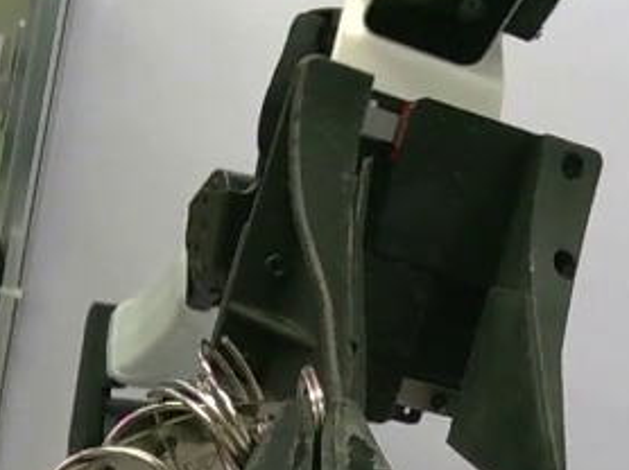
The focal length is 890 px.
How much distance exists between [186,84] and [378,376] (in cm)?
55.7

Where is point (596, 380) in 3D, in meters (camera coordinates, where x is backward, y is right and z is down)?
(-0.756, 0.244, 0.127)

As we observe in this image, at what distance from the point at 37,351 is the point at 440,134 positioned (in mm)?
600

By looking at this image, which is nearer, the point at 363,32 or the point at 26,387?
the point at 363,32

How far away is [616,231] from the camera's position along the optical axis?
0.758m

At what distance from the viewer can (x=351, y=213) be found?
0.240 metres

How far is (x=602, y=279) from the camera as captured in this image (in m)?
0.757

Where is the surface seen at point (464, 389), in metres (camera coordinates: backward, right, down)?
(-0.264, 0.045, 0.047)

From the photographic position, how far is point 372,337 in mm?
271

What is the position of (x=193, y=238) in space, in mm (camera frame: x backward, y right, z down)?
(-432, -58, 2)

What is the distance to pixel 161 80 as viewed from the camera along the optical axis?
786 millimetres

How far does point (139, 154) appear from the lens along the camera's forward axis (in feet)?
2.576

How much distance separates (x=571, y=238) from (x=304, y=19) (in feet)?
0.507

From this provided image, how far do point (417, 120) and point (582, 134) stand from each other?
1.737ft

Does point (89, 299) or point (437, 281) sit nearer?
point (437, 281)

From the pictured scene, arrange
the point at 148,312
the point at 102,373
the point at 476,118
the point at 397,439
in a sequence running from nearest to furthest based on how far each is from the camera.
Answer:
the point at 476,118
the point at 148,312
the point at 102,373
the point at 397,439

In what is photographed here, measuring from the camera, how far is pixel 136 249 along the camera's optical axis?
78.2 cm

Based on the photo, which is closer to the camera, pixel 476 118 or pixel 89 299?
pixel 476 118

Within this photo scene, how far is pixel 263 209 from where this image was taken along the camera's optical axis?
0.258m

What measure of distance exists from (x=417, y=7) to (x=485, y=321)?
0.327 ft

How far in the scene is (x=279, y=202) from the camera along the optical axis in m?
0.259

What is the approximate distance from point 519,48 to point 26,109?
0.426m

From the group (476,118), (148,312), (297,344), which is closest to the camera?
(297,344)
